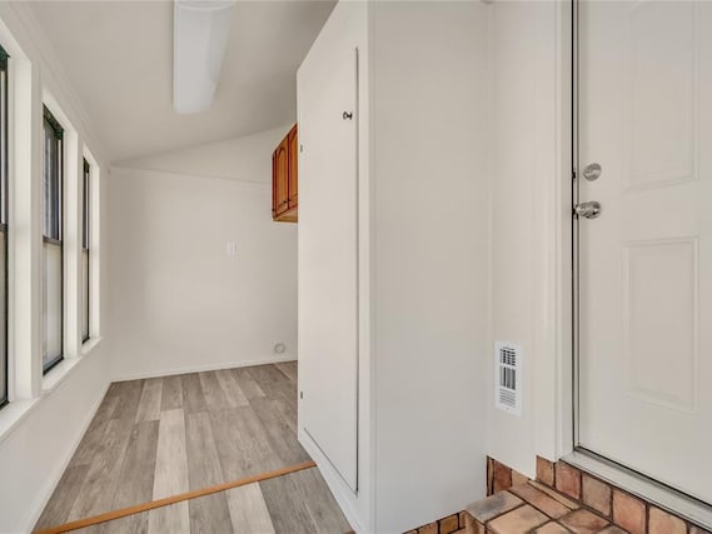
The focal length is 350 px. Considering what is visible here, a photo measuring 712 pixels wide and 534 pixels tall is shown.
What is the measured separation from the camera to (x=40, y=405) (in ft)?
5.44

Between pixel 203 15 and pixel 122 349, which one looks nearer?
pixel 203 15

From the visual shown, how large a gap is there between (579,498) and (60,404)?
8.06 ft

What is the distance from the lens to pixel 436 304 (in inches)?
55.6

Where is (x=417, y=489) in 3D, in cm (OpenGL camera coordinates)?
(24, -86, -136)

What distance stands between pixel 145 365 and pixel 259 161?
2458 mm

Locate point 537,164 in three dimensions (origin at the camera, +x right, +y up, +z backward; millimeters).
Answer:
(694, 391, -1318)

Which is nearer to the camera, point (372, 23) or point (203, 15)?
point (372, 23)

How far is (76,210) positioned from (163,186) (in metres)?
1.43

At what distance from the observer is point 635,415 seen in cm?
112

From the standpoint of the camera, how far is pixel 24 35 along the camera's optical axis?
59.1 inches

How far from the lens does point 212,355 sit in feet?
12.8

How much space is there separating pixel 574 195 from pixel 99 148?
3.50 meters

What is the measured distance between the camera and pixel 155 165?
12.2 feet

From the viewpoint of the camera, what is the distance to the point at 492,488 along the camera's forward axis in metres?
1.47

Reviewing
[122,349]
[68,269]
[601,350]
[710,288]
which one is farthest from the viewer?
[122,349]

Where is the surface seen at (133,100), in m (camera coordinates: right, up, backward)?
(-1.50, 1.13, -2.46)

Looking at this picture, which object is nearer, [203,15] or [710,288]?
[710,288]

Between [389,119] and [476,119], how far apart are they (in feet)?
1.39

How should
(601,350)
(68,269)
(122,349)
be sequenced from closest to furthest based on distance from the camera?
(601,350)
(68,269)
(122,349)

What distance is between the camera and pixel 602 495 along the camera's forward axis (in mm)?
1109

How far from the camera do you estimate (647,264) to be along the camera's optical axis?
1.09m

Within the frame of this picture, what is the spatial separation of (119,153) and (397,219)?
127 inches
